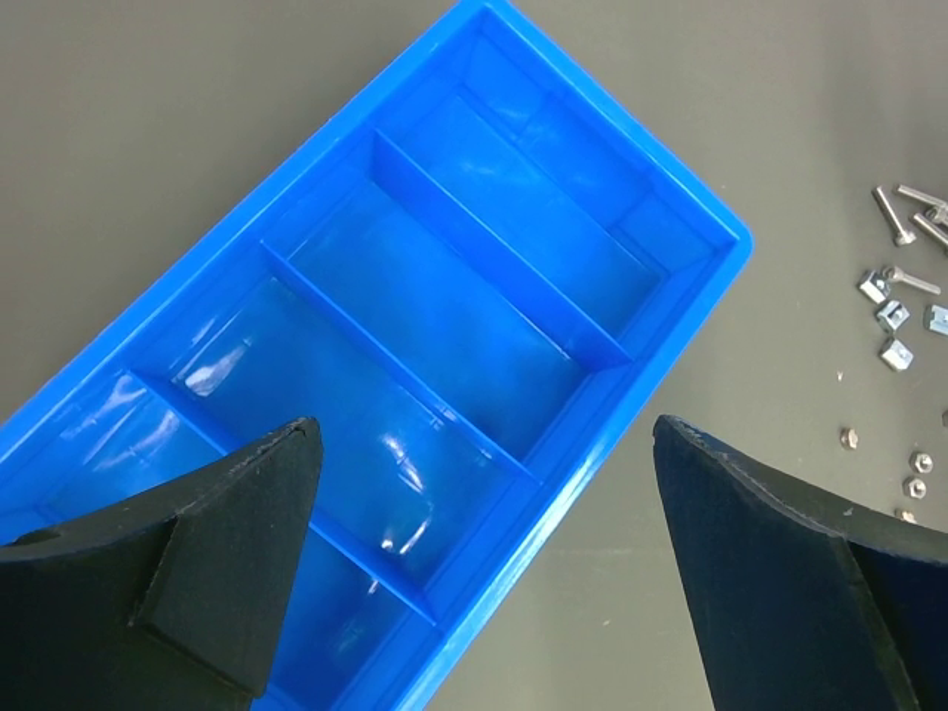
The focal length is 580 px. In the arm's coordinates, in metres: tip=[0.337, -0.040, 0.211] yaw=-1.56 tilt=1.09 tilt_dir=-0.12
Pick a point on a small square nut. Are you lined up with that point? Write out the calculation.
Small square nut: pixel (893, 314)
Going straight down, the gripper lands at: (412, 455)
Offset right in the image ≈ 0.350 m
Offset up in the image ≈ 0.103 m
Image right, in the arm's axes = (cos(yaw), sin(yaw)) = (cos(-1.56), sin(-1.56)) = (0.011, -1.000)
Image up, in the arm's axes = (-sin(yaw), cos(yaw)) = (1.000, 0.011)
Move = offset right × image right + offset up × image up = 0.350 × (0.011, -1.000) + 0.103 × (1.000, 0.011) = (0.107, -0.349) m
New position = tip + move = (0.337, -0.040) + (0.107, -0.349) = (0.444, -0.389) m
Length of the move = √(0.107² + (-0.349)²) = 0.365 m
Lined up (within 0.02 m)? 0.365 ≥ 0.02, so no
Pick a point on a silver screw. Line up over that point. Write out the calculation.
Silver screw: pixel (904, 236)
Going straight down, the gripper lands at: (412, 455)
Offset right in the image ≈ 0.364 m
Offset up in the image ≈ 0.164 m
Image right, in the arm's axes = (cos(yaw), sin(yaw)) = (cos(-1.56), sin(-1.56)) = (0.011, -1.000)
Image up, in the arm's axes = (-sin(yaw), cos(yaw)) = (1.000, 0.011)
Move = offset right × image right + offset up × image up = 0.364 × (0.011, -1.000) + 0.164 × (1.000, 0.011) = (0.168, -0.362) m
New position = tip + move = (0.337, -0.040) + (0.168, -0.362) = (0.505, -0.402) m
Length of the move = √(0.168² + (-0.362)²) = 0.399 m
Lined up before the move (within 0.02 m)? 0.399 ≥ 0.02, so no
